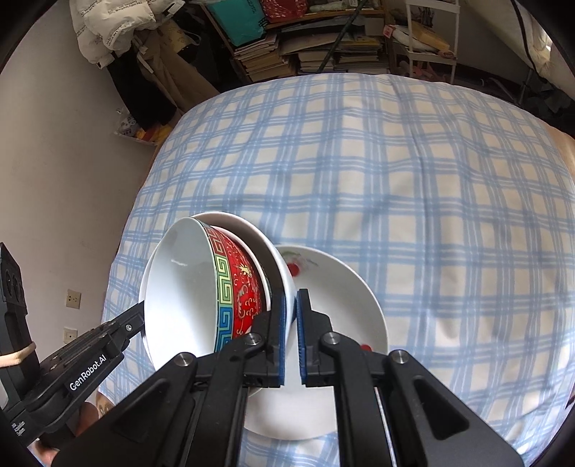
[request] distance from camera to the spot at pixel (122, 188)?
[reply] 917 mm
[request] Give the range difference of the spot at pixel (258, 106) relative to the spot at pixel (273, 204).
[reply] 87 mm
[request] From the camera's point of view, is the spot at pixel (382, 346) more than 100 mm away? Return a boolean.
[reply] true
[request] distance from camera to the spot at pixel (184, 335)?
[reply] 148 mm
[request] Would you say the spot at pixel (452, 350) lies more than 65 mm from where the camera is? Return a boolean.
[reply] true
